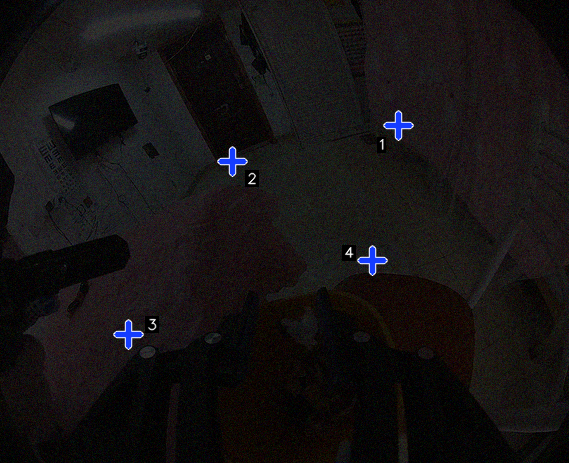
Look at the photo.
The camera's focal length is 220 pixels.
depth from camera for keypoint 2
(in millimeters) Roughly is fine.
2838 mm.
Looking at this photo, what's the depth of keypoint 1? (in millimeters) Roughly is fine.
1211 mm.
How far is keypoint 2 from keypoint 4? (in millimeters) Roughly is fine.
2481 mm.
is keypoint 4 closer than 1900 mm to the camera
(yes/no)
Yes.
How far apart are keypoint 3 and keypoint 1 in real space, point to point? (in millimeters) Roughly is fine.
1676 mm.
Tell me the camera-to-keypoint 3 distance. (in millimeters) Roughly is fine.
154 mm.
